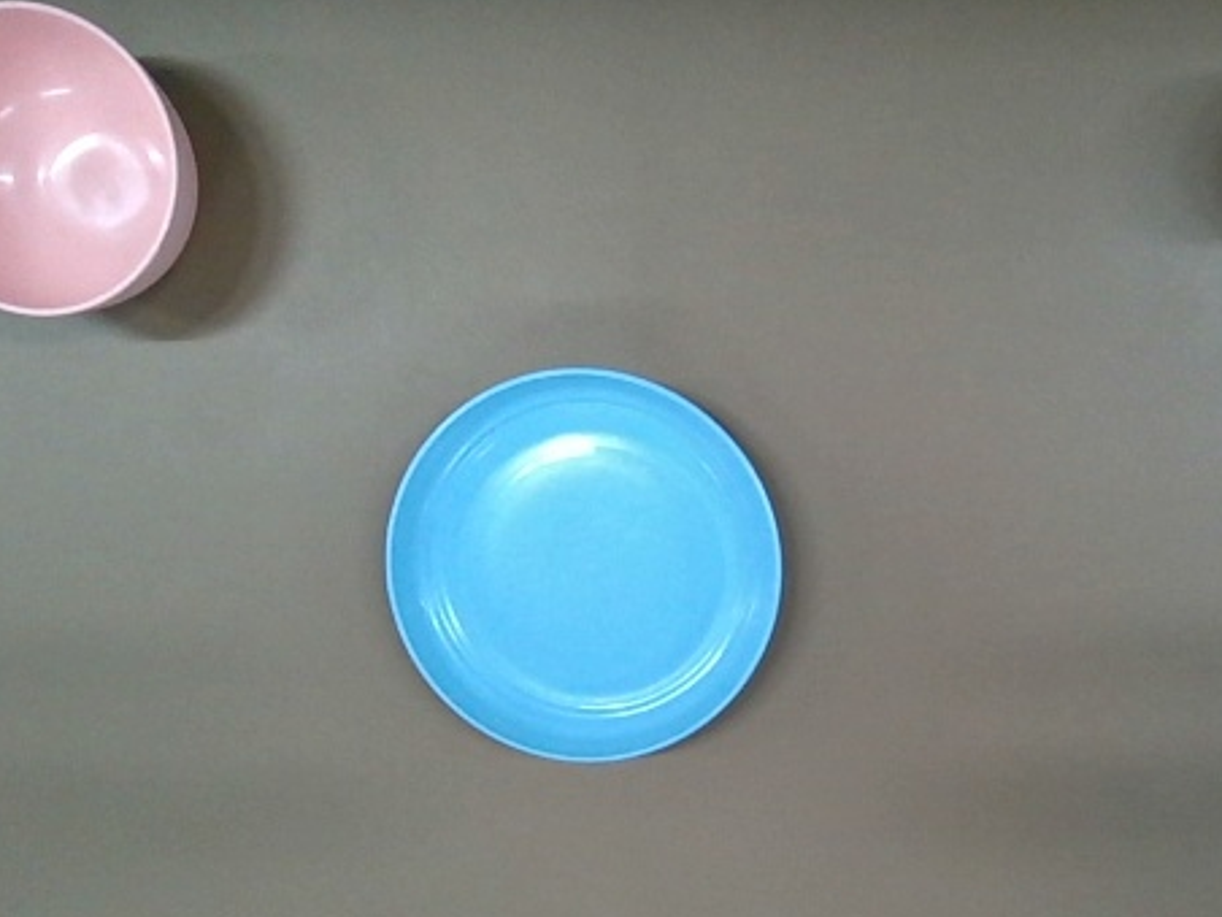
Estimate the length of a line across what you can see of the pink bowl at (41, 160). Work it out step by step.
Real size ≈ 13.5 cm
Edge pixels: (43, 6), (43, 315)
Size in the image = 315 − 6 = 309 px
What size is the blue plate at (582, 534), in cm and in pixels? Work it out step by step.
Real size ≈ 19.8 cm
Edge pixels: (443, 424), (724, 705)
Size in the image = √((724 − 443)² + (705 − 424)²) = 397 px
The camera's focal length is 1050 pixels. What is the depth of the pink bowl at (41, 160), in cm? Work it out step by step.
Distance from the camera = focal length × real size ÷ size in the image = 1050 × 13.5 ÷ 309 = 45.9 cm
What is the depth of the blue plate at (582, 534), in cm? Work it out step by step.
Distance from the camera = focal length × real size ÷ size in the image = 1050 × 19.8 ÷ 397 = 52.4 cm
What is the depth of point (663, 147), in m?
0.511
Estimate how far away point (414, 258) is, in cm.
52.2
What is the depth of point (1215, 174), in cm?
50.6
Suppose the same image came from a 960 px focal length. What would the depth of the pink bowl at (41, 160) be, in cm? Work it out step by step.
Distance from the camera = focal length × real size ÷ size in the image = 960 × 13.5 ÷ 309 = 41.9 cm
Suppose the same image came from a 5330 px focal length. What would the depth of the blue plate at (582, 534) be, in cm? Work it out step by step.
Distance from the camera = focal length × real size ÷ size in the image = 5330 × 19.8 ÷ 397 = 265.8 cm
